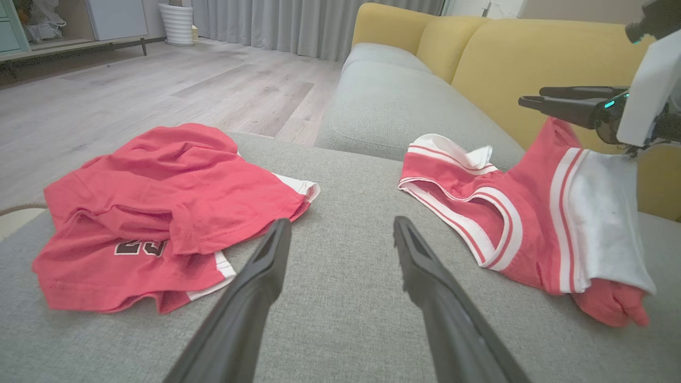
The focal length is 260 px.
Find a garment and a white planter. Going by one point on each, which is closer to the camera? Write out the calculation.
Garment: pixel (166, 200), depth ≈ 21.9 cm
White planter: pixel (176, 15), depth ≈ 254.3 cm
Compare the depths: 21.9 < 254.3
Closer: garment
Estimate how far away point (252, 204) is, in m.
0.260
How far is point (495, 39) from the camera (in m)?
1.060
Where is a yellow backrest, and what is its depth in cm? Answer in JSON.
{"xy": [525, 55], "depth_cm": 84.0}
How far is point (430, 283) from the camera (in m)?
0.073
